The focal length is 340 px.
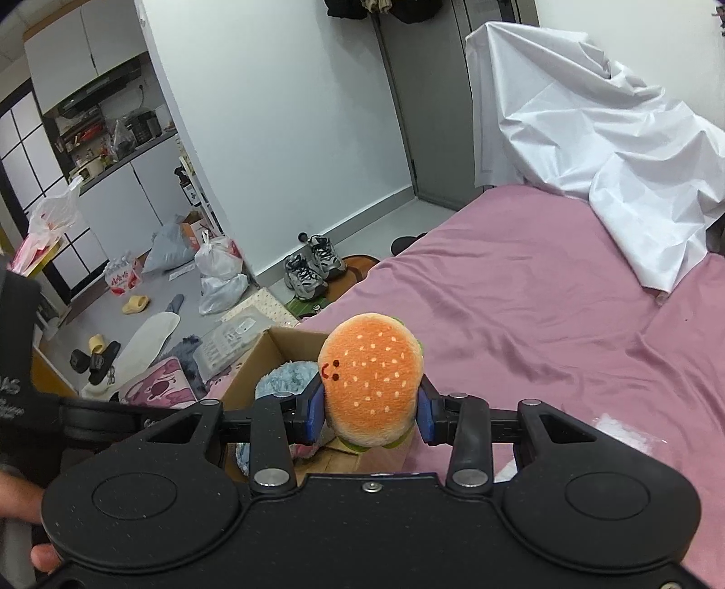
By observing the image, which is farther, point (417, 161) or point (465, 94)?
point (417, 161)

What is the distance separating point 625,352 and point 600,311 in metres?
0.066

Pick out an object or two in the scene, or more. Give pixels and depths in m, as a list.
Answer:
- burger plush (372, 378): 0.119 m

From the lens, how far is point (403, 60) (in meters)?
1.182

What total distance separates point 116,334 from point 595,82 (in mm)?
2215

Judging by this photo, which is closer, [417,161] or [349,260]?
[349,260]

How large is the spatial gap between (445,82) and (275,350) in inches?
48.95

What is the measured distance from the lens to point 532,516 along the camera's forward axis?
0.140 feet

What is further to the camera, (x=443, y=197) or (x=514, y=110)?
(x=443, y=197)

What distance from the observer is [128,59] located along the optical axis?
137.8cm

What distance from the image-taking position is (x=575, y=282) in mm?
378

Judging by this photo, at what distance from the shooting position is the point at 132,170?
1.732 metres

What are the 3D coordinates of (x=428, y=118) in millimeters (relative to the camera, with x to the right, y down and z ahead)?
(248, -779, 1311)

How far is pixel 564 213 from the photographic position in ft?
1.579

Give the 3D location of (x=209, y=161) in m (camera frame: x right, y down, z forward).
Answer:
(-0.591, -0.498, 1.060)

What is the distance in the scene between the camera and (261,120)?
1104mm

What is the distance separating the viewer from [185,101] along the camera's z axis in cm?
90.2

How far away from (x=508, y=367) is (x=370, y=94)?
139.4cm
